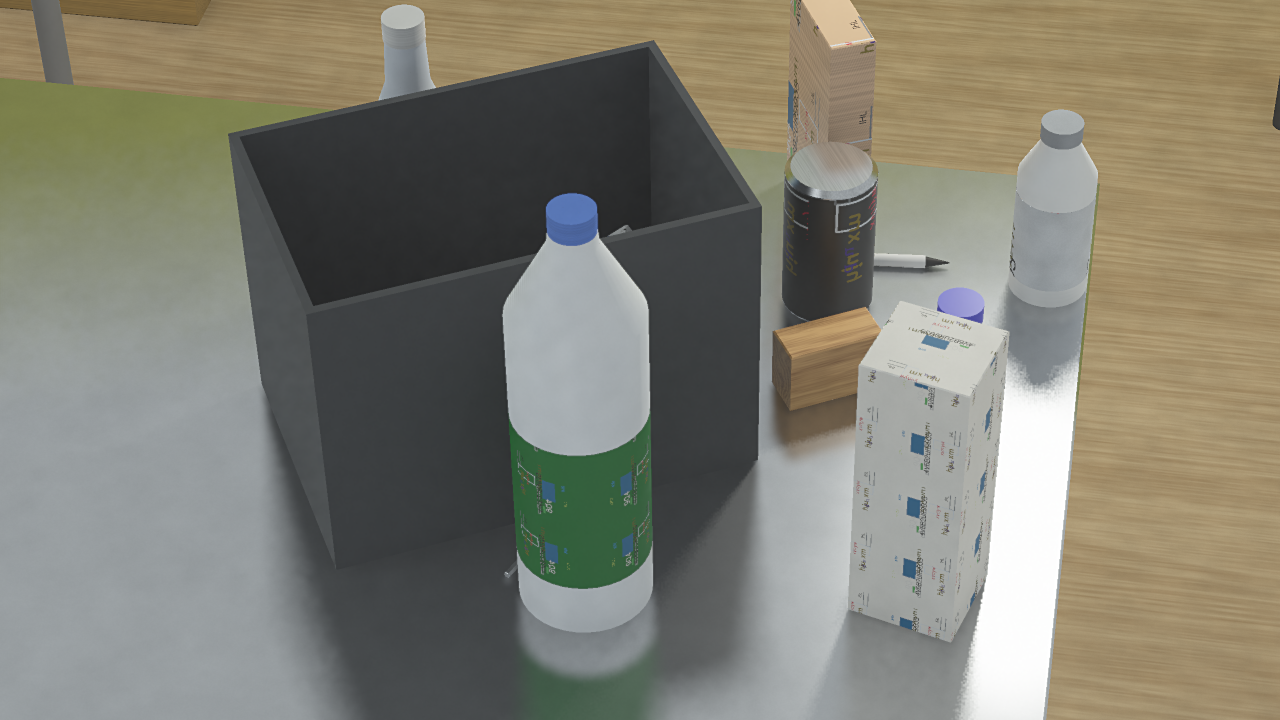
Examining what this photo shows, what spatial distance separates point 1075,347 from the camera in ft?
6.764

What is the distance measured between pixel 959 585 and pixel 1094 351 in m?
1.228

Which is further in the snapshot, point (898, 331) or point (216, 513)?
point (216, 513)

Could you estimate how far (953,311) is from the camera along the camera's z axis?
184.0 cm

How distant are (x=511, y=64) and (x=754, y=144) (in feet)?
1.077

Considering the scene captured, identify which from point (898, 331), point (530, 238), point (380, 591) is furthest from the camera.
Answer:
point (530, 238)

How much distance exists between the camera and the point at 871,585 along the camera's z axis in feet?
6.047

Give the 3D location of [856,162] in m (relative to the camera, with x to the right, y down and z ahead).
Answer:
(0.153, -0.139, 2.030)

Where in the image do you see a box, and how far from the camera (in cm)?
(925,468), 175.8 cm

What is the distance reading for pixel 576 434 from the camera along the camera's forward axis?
174.3 centimetres

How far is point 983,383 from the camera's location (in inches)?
67.97

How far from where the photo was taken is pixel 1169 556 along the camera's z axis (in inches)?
109.28

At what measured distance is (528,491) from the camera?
1.793m

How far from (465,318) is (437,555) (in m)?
0.190

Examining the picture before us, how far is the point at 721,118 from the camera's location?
3.330 m

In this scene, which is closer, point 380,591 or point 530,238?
point 380,591

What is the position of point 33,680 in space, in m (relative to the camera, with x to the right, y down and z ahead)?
(-0.386, 0.204, 1.831)

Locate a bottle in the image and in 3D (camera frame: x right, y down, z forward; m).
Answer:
[580,428], at (-0.036, 0.041, 1.740)

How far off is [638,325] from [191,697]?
0.379 meters
